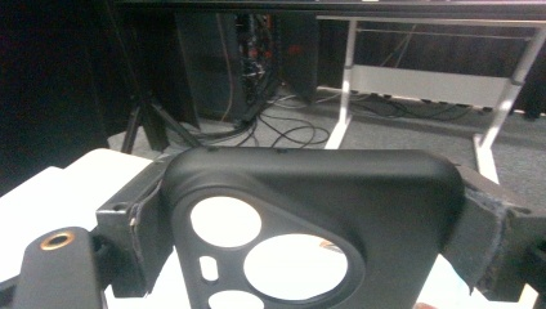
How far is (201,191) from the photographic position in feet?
0.23

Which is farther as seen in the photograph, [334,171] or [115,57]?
[115,57]

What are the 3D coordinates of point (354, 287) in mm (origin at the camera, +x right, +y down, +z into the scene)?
(25, 40, 84)

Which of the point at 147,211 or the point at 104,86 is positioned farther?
the point at 104,86

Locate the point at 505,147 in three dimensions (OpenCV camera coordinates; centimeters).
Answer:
(127.9, -3.5, 152.5)

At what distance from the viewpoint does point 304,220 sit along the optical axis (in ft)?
0.24

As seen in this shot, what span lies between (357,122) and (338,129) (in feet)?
0.66

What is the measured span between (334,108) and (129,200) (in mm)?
1942

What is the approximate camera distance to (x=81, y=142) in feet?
4.26

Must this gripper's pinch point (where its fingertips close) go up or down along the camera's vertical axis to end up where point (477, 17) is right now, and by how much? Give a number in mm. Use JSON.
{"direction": "up", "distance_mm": 381}

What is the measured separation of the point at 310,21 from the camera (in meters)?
1.45

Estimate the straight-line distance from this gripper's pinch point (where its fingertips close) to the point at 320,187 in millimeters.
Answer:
41

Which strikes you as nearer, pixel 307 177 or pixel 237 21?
pixel 307 177

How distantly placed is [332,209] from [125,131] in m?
1.66

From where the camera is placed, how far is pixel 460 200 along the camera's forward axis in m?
0.07

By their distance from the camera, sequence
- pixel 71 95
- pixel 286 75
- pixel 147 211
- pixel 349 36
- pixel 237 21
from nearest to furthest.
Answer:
pixel 147 211
pixel 71 95
pixel 349 36
pixel 237 21
pixel 286 75

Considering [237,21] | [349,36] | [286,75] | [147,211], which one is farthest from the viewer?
[286,75]

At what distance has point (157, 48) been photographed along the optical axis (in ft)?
4.40

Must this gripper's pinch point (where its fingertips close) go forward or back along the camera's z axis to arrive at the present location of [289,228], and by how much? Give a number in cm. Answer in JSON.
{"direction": "back", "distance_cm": 3.7}

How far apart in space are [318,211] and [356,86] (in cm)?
161.8

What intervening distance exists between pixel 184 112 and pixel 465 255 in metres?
1.58

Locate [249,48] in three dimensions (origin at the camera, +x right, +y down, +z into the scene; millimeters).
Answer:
(-150, -683, 1810)

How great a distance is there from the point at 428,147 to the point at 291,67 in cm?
96.7

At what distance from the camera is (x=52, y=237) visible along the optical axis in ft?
0.21

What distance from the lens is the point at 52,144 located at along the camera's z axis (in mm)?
1171

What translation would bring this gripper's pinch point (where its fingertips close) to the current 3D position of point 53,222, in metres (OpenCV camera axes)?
(-0.345, 0.098, 0.313)

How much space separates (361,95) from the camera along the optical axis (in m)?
2.06
